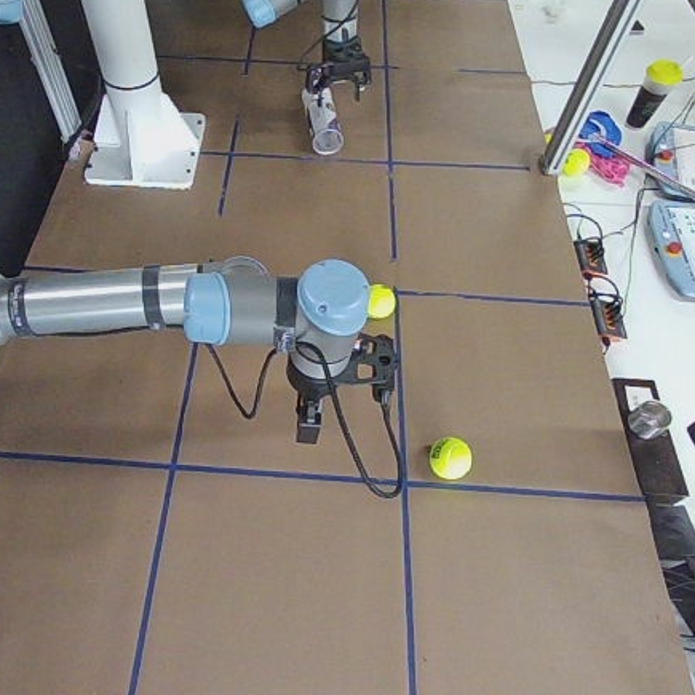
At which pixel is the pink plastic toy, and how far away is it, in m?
(604, 165), 1.573 m
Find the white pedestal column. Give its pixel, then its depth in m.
(139, 139), 1.369 m
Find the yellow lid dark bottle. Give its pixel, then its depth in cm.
(659, 79), 156.8 cm
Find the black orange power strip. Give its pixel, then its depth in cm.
(609, 317), 128.1 cm
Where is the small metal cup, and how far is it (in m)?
(649, 419), 1.081 m
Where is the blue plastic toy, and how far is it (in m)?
(601, 125), 1.684 m
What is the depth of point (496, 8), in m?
1.875
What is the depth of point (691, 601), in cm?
98.4
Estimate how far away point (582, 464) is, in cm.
102.7
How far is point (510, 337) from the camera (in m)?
1.179
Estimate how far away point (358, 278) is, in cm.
60.5
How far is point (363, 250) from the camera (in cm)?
130.1
